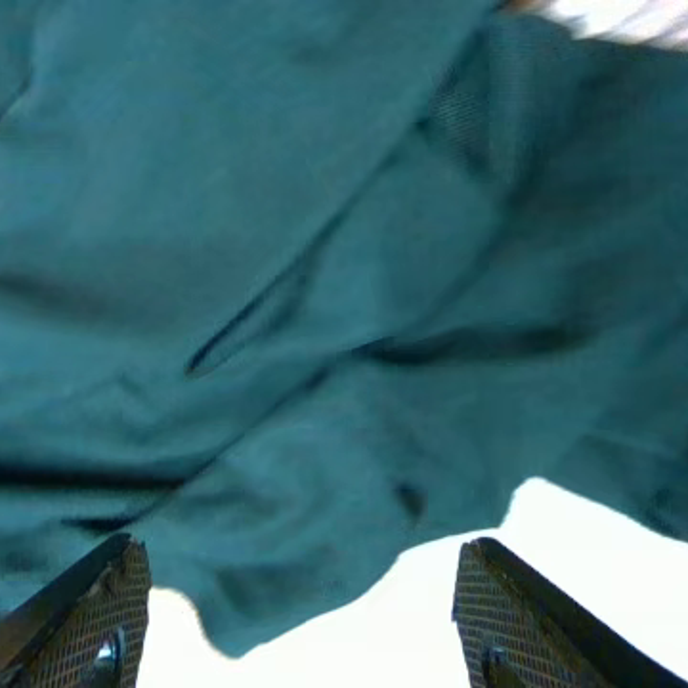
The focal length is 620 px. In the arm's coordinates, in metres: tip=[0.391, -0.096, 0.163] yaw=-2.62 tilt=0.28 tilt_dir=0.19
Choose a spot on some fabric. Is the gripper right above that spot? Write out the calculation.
Fabric: pixel (409, 255)
Going straight down, the gripper lands at: (394, 337)
Gap right in the image ≈ 0.004 m
Gap up in the image ≈ 0.029 m
Image right, in the arm's axes = (cos(yaw), sin(yaw)) = (cos(-2.62), sin(-2.62)) = (-0.867, -0.498)
Image up, in the arm's axes = (-sin(yaw), cos(yaw)) = (0.498, -0.867)
Move = gap right × image right + gap up × image up = 0.004 × (-0.867, -0.498) + 0.029 × (0.498, -0.867) = (0.011, -0.027) m
Goal = tip + move = (0.391, -0.096) + (0.011, -0.027) = (0.402, -0.123) m
Distance to move = √(0.011² + (-0.027)²) = 0.029 m
Lined up (within 0.02 m)? 0.029 ≥ 0.02, so no
